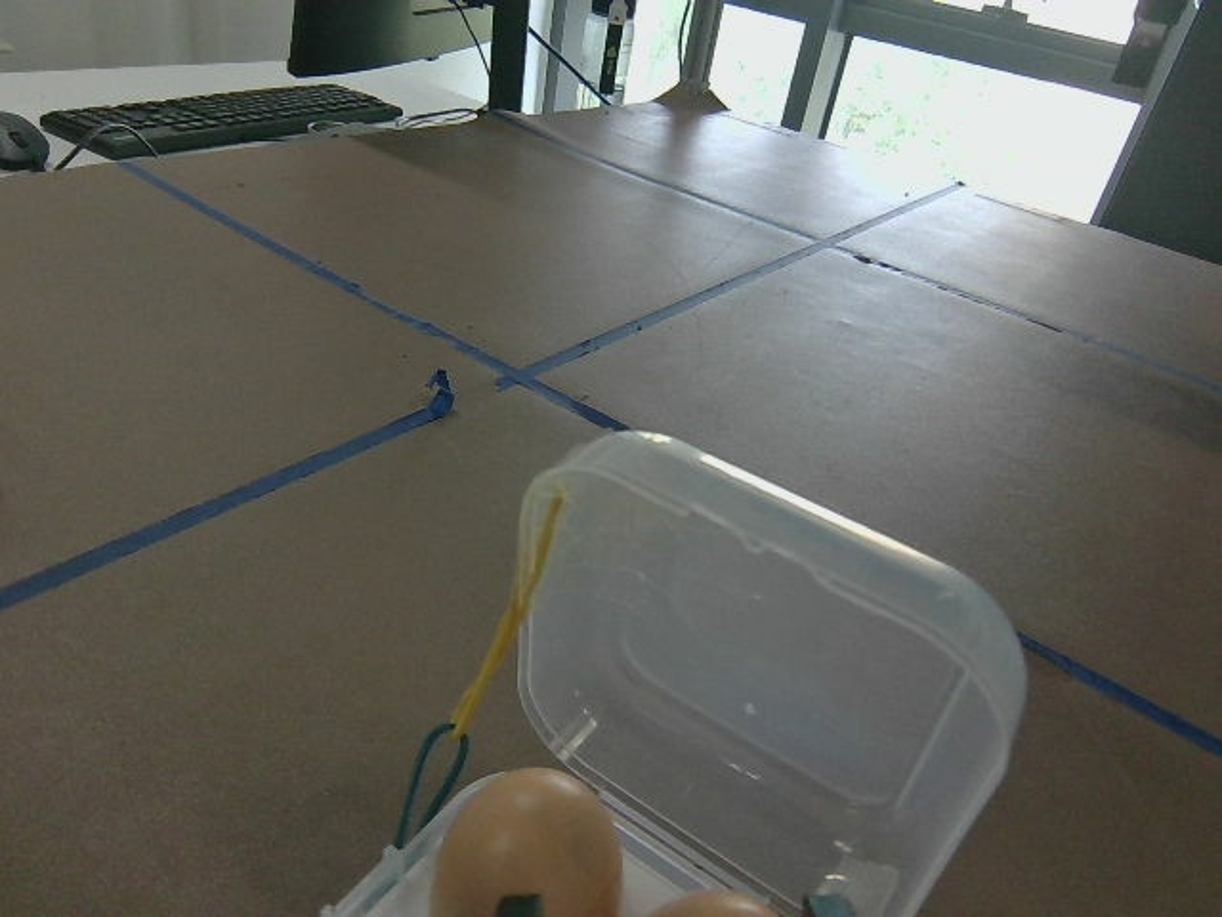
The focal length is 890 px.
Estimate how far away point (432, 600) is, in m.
0.329
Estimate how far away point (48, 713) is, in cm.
26.3
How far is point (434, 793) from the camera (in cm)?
26.2
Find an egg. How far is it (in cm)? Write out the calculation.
Position in the image: (537, 831)
Edges: (442, 842), (617, 842)
Apparent size = 617 - 442 = 175 px
Real size: about 3.9 cm
Distance from the camera = focal length * real size / apparent size = 890 * 3.9 / 175 = 19.8 cm
